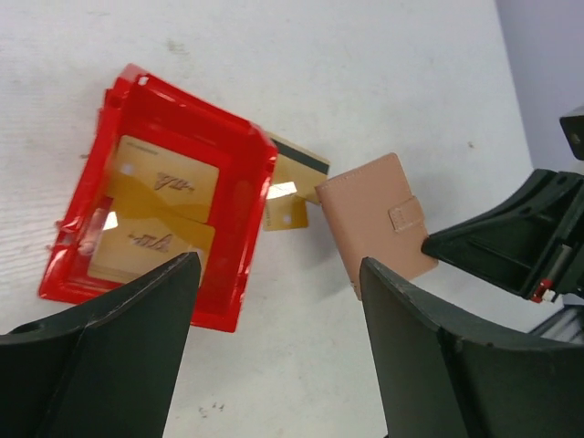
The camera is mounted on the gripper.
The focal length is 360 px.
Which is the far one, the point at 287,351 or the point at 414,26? The point at 414,26 is the farther one.
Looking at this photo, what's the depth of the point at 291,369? The camera is 35.1 centimeters from the point at 291,369.
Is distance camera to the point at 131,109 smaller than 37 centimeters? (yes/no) yes
